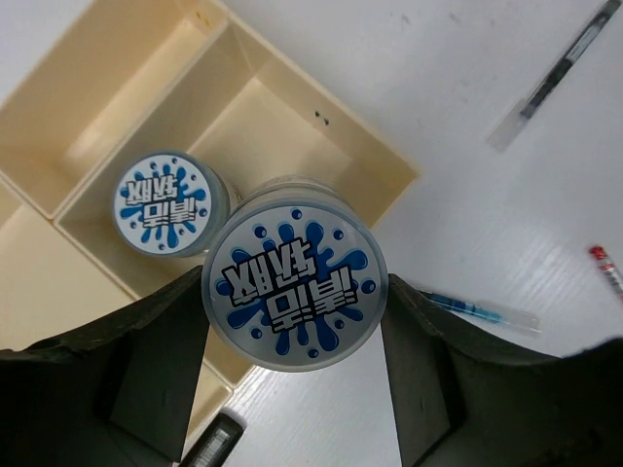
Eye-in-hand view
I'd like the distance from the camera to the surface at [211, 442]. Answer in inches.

About 10.8 in

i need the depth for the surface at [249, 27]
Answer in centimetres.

About 21.9 cm

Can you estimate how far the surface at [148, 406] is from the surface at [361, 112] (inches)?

About 9.9 in

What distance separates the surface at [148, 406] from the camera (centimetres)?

About 8.8 cm

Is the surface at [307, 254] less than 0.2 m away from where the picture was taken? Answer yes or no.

Yes

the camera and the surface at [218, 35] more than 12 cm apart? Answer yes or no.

Yes

